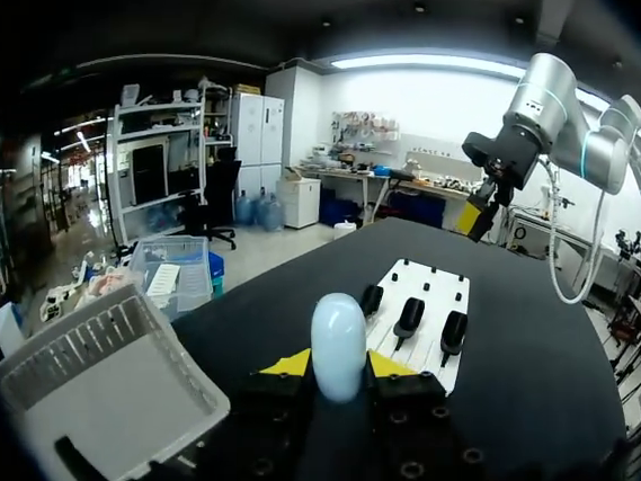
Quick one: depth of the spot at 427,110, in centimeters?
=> 266.6 cm
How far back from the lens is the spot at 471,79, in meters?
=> 2.152 m
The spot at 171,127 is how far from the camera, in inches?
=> 89.0 in
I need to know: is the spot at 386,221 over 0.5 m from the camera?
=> yes
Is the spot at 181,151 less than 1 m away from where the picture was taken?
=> no
